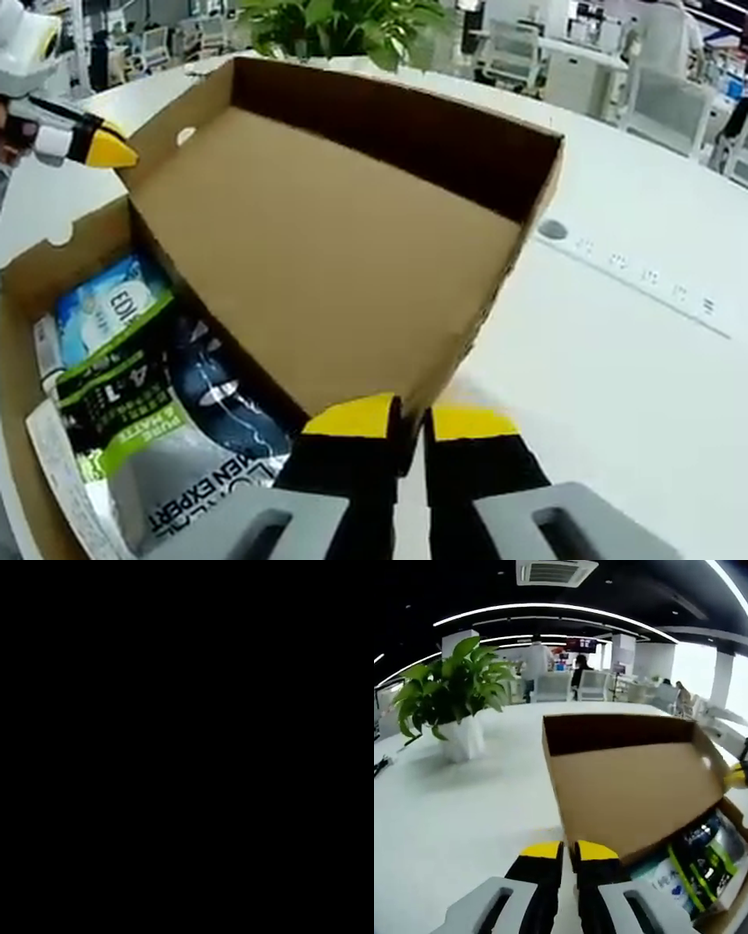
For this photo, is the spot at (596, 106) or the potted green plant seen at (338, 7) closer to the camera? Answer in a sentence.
Checking the spot at (596, 106) against the potted green plant seen at (338, 7), the one with less depth is the potted green plant seen at (338, 7).
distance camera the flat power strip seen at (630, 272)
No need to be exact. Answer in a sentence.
From the lens, the flat power strip seen at (630, 272) is about 13 in away.
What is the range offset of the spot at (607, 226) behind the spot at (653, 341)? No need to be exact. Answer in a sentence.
Relative to the camera, the spot at (607, 226) is deeper than the spot at (653, 341) by 5 in.
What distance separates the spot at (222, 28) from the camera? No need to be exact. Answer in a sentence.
The image puts the spot at (222, 28) at a depth of 171 in.
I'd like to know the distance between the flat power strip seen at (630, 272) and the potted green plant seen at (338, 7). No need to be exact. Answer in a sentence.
In the real scene, the flat power strip seen at (630, 272) and the potted green plant seen at (338, 7) are separated by 22 in, point to point.
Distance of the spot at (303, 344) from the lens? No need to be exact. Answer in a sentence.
The camera is separated from the spot at (303, 344) by 7 in.
